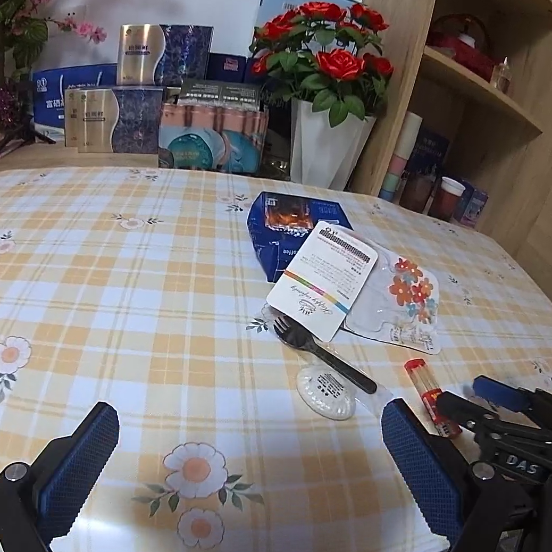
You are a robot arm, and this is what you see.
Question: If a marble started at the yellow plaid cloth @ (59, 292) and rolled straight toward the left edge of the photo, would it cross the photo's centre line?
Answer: no

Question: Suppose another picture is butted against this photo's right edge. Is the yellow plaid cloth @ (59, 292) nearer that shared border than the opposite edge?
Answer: no

